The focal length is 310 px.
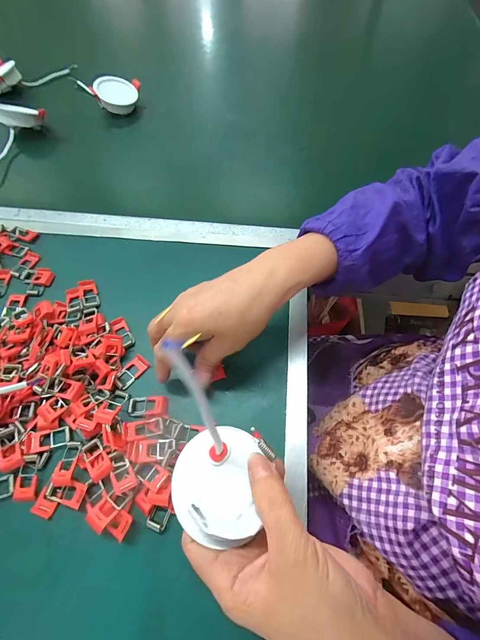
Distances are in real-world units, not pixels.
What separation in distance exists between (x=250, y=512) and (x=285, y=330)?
196 mm

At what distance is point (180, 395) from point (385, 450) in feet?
0.640

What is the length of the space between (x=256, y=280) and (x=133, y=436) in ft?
0.576

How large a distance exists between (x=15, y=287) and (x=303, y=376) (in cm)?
35.0

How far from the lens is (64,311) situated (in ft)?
1.150

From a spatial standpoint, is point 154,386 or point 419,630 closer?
point 419,630

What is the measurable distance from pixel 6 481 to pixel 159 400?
0.469 feet

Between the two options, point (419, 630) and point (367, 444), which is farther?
point (367, 444)

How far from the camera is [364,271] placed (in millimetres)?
272

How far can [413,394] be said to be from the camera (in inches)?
11.45

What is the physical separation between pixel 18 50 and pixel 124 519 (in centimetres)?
219.0

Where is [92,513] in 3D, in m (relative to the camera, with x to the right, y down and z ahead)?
(-0.119, 0.156, 0.250)

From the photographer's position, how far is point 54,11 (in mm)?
1344

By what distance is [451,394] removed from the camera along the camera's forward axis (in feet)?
0.728

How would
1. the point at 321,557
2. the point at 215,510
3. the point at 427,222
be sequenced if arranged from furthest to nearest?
the point at 427,222
the point at 215,510
the point at 321,557

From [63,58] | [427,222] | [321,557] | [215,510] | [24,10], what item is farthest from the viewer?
[63,58]

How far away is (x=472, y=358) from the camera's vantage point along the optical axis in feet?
0.688

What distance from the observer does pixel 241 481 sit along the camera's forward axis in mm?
203

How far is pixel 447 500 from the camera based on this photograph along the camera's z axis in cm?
19.1

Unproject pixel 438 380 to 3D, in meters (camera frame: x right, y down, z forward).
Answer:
(0.149, 0.045, 0.233)

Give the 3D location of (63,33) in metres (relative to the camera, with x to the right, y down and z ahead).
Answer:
(-0.809, -1.315, 1.427)

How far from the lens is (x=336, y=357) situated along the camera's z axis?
0.428 meters

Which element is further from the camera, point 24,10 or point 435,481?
point 24,10
